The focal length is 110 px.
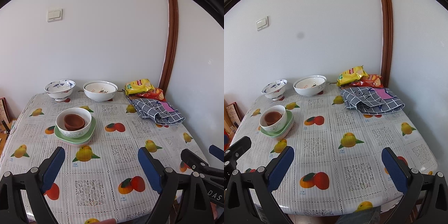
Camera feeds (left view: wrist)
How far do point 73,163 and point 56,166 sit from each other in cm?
22.9

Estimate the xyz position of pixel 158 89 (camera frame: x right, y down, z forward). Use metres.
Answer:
(0.317, -0.157, 0.667)

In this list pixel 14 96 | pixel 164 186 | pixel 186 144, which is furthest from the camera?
pixel 14 96

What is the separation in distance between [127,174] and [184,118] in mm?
445

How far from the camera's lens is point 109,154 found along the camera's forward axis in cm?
32.6

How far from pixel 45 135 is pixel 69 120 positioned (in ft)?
0.41

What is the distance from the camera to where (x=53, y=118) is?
42.2cm

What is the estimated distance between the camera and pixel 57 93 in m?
0.47

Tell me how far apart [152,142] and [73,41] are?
0.68 meters

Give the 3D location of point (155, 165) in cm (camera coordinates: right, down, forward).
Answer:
(4.0, 4.7, 8.1)

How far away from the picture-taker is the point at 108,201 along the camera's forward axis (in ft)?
0.66

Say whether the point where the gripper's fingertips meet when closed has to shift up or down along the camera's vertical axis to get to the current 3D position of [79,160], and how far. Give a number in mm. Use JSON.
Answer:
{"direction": "down", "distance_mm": 105}

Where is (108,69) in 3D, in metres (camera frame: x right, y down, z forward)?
(-0.019, -0.285, 0.662)

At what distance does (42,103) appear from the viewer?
1.672 feet

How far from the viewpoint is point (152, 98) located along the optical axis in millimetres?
647

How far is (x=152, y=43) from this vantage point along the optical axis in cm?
61.1

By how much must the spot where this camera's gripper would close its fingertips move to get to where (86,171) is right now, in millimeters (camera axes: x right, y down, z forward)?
(-58, 126, 139)

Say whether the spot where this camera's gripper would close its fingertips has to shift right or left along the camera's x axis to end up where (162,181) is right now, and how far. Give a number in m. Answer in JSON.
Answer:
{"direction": "right", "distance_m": 0.055}

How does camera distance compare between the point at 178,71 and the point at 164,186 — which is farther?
the point at 178,71

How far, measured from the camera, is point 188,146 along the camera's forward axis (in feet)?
1.26

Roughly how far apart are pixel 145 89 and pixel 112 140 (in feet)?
1.31

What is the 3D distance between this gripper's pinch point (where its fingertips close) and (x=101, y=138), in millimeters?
257

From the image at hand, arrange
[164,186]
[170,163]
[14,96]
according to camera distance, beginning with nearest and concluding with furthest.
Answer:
[164,186], [170,163], [14,96]

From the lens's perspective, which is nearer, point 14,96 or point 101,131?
point 101,131

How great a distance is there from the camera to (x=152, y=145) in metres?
0.38

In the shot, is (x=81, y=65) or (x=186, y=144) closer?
(x=186, y=144)

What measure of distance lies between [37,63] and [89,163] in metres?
0.65
